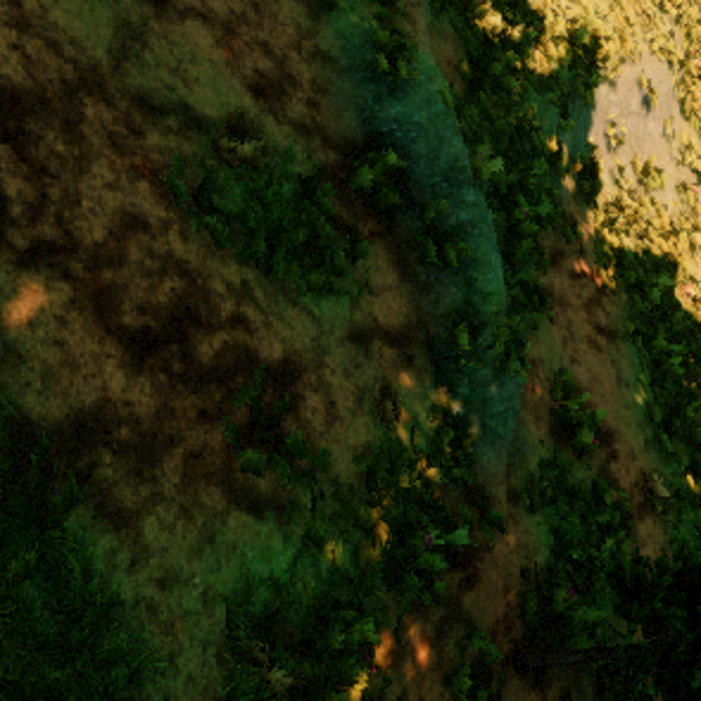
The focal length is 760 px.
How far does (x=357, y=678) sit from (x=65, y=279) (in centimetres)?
352

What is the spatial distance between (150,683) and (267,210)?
3576mm

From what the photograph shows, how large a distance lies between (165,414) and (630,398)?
9229 millimetres

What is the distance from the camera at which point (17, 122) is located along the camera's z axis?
4.55 m

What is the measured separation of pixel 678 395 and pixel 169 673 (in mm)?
10609

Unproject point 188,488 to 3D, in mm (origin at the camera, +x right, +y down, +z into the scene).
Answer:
(-1074, 850, 5185)

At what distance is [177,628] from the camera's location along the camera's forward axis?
16.1ft

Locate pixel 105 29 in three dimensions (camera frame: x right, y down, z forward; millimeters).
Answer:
(-1891, -2470, 5371)

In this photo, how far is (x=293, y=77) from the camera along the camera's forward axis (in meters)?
7.55

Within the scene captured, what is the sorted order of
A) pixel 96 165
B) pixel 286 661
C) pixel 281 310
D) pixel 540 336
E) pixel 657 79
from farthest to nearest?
pixel 657 79 → pixel 540 336 → pixel 281 310 → pixel 286 661 → pixel 96 165

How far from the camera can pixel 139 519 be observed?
4793 millimetres

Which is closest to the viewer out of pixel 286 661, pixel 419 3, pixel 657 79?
pixel 286 661

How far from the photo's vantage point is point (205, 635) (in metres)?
5.10

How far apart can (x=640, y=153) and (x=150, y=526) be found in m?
13.7

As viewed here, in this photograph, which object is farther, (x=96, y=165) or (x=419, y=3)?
(x=419, y=3)

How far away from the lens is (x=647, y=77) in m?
15.0

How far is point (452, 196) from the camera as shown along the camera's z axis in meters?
8.76

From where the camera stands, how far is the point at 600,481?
35.6 feet

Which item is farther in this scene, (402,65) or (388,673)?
(402,65)

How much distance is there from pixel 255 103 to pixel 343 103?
174 cm

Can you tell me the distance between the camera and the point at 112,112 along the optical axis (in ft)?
17.3

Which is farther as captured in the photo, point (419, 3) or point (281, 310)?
point (419, 3)

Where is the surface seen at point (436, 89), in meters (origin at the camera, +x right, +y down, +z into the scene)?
(1.01, -3.11, 8.69)
